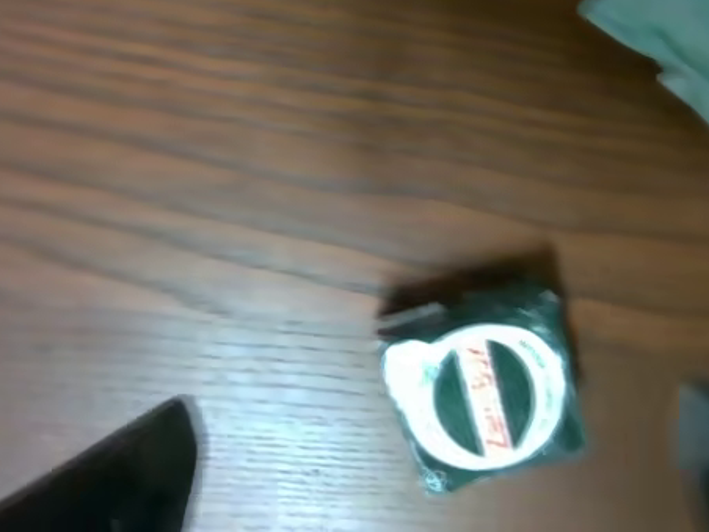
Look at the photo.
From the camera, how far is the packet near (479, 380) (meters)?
Its depth is about 0.174 meters.
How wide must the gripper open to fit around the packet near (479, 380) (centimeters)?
Around 6.2 centimeters, I'd say.
